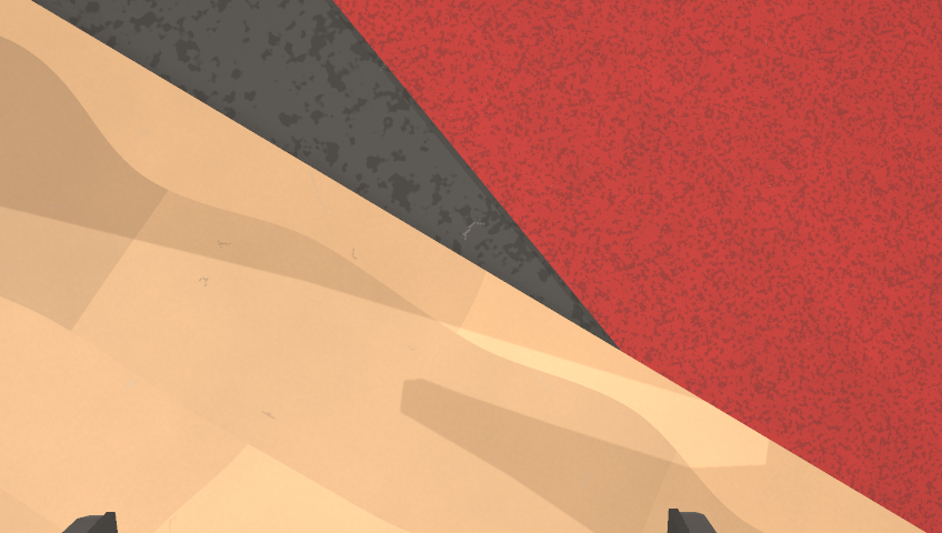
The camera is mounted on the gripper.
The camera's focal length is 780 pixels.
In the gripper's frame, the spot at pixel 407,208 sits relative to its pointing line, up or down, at 2.6 centimetres up.
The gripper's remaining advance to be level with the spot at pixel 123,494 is 6.4 centimetres.
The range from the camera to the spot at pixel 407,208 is 17.9 centimetres.
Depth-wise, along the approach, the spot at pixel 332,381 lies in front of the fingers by 7.6 centimetres.
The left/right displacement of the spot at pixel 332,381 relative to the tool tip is 2.1 centimetres to the left.
